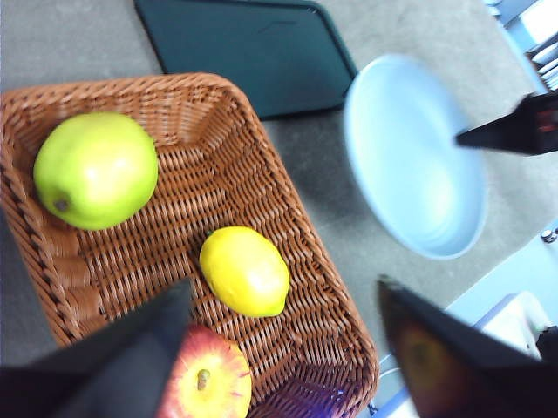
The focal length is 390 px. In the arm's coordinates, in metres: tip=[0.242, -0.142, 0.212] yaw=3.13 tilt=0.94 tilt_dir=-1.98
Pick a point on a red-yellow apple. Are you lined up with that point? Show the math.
Red-yellow apple: at (205, 380)
Where the gripper would land if lowered straight down: (156, 360)
Error right in the picture ≈ 0.013 m
Error up in the picture ≈ -0.019 m
Picture right, in the arm's axes = (cos(yaw), sin(yaw)) = (cos(3.13), sin(3.13)) = (-1.000, 0.012)
Picture up, in the arm's axes = (-sin(yaw), cos(yaw)) = (-0.012, -1.000)
Move = error right × picture right + error up × picture up = 0.013 × (-1.000, 0.012) + (-0.019) × (-0.012, -1.000) = (-0.013, 0.019) m
Target = tip + move = (0.242, -0.142) + (-0.013, 0.019) = (0.229, -0.123) m
Distance to move = √((-0.013)² + 0.019²) = 0.023 m
Lined up (within 0.02 m)? 0.023 ≥ 0.02, so no
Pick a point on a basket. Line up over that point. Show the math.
Basket: at (288, 227)
Where the gripper would land if lowered straight down: (156, 360)
Error right in the picture ≈ 0.082 m
Error up in the picture ≈ 0.103 m
Picture right, in the arm's axes = (cos(yaw), sin(yaw)) = (cos(3.13), sin(3.13)) = (-1.000, 0.012)
Picture up, in the arm's axes = (-sin(yaw), cos(yaw)) = (-0.012, -1.000)
Move = error right × picture right + error up × picture up = 0.082 × (-1.000, 0.012) + 0.103 × (-0.012, -1.000) = (-0.083, -0.102) m
Target = tip + move = (0.242, -0.142) + (-0.083, -0.102) = (0.159, -0.244) m
Distance to move = √((-0.083)² + (-0.102)²) = 0.132 m
Lined up to begin with (within 0.02 m)? 0.132 ≥ 0.02, so no
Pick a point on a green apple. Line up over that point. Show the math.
Green apple: at (96, 170)
Where the gripper would land if lowered straight down: (156, 360)
Error right in the picture ≈ -0.067 m
Error up in the picture ≈ 0.097 m
Picture right, in the arm's axes = (cos(yaw), sin(yaw)) = (cos(3.13), sin(3.13)) = (-1.000, 0.012)
Picture up, in the arm's axes = (-sin(yaw), cos(yaw)) = (-0.012, -1.000)
Move = error right × picture right + error up × picture up = -0.067 × (-1.000, 0.012) + 0.097 × (-0.012, -1.000) = (0.066, -0.098) m
Target = tip + move = (0.242, -0.142) + (0.066, -0.098) = (0.308, -0.240) m
Distance to move = √(0.066² + (-0.098)²) = 0.118 m
Lined up to begin with (within 0.02 m)? 0.118 ≥ 0.02, so no
